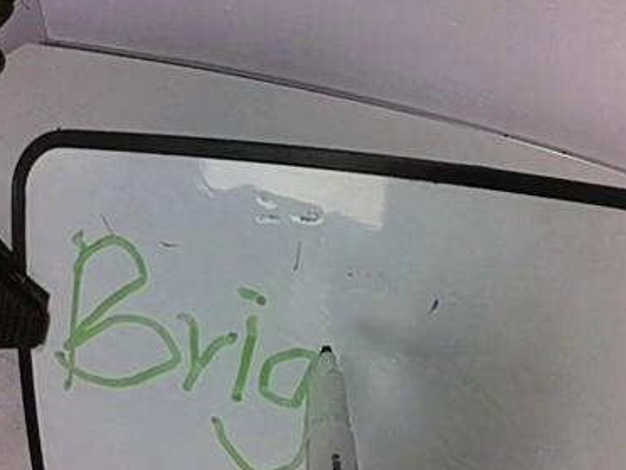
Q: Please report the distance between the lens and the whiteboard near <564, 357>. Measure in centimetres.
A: 15.4 centimetres.
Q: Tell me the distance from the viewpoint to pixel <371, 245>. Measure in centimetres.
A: 15.8 centimetres.
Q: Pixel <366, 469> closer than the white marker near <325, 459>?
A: No.
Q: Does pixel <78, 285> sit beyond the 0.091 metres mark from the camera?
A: Yes.
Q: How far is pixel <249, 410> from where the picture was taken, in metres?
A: 0.174 metres.
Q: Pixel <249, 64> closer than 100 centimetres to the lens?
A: Yes.
